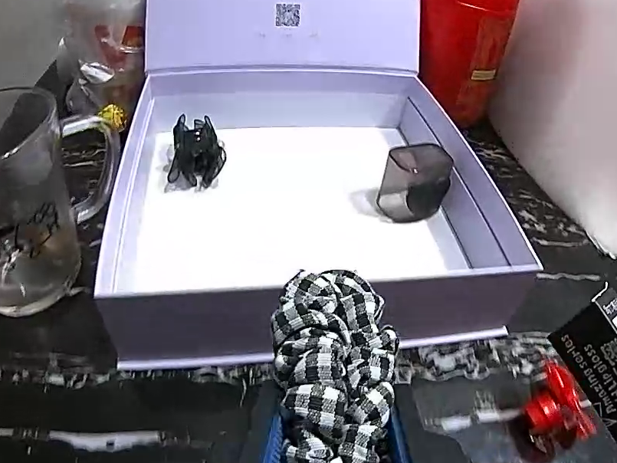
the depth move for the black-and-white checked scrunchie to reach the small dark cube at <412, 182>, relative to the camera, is farther
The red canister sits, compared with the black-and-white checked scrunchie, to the right in the photo.
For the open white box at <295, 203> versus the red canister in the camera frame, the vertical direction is down.
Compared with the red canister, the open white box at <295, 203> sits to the left in the photo.
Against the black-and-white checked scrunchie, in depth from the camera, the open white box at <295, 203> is farther.
